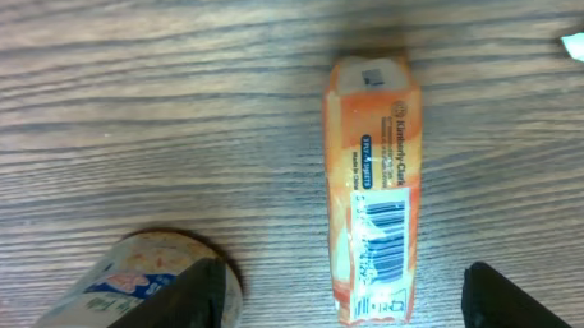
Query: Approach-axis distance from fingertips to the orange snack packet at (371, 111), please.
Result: 0.024m
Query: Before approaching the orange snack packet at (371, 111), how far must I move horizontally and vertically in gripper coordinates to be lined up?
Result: Right by 0.006m / up by 0.032m
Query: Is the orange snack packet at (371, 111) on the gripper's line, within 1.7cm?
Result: No
